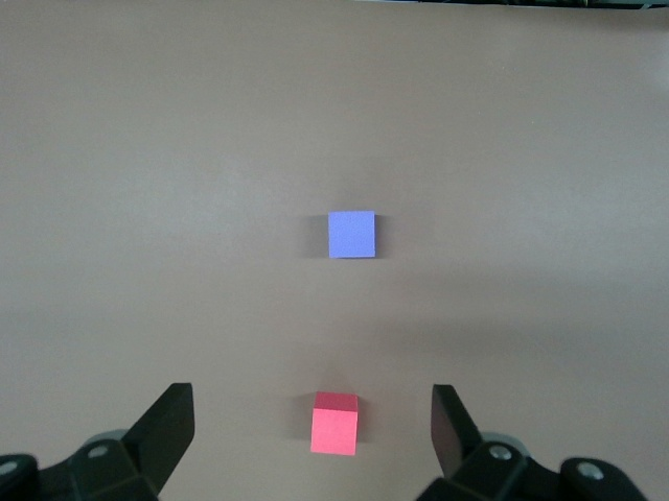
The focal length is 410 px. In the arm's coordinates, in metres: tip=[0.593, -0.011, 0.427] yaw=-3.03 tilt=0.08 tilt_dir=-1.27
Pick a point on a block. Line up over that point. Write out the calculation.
Block: pixel (336, 409)
Going straight down, the gripper lands at: (336, 295)
Error right in the image: about -0.003 m
Error up in the image: about -0.152 m
Image right, in the arm's axes = (cos(yaw), sin(yaw)) = (cos(-3.03), sin(-3.03)) = (-0.994, -0.111)
Image up, in the arm's axes = (-sin(yaw), cos(yaw)) = (0.111, -0.994)
Move = error right * image right + error up * image up = -0.003 * (-0.994, -0.111) + (-0.152) * (0.111, -0.994) = (-0.014, 0.151) m
New position = tip + move = (0.593, -0.011) + (-0.014, 0.151) = (0.579, 0.140) m
Distance to move = sqrt((-0.014)^2 + 0.151^2) = 0.152 m
Lined up before the move (within 0.02 m)? 0.152 >= 0.02, so no
